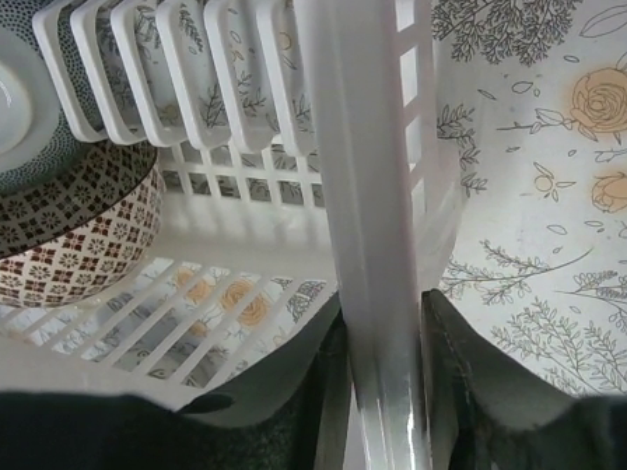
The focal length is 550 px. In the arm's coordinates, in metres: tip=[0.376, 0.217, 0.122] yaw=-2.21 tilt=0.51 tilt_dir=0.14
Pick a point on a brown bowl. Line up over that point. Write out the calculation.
Brown bowl: at (66, 248)
Going straight down, the gripper lands at: (488, 140)
Gap right in the picture ≈ -0.158 m
Gap up in the picture ≈ -0.036 m
Picture right, in the arm's axes = (cos(yaw), sin(yaw)) = (cos(-2.21), sin(-2.21)) = (-0.597, -0.803)
Picture up, in the arm's axes = (-sin(yaw), cos(yaw)) = (0.803, -0.597)
Move = gap right × picture right + gap up × picture up = -0.158 × (-0.597, -0.803) + (-0.036) × (0.803, -0.597) = (0.065, 0.148) m
New position = tip + move = (0.376, 0.217) + (0.065, 0.148) = (0.441, 0.365) m
Length of the move = √(0.065² + 0.148²) = 0.162 m
Lined up before moving (within 0.02 m)? 0.162 ≥ 0.02, so no
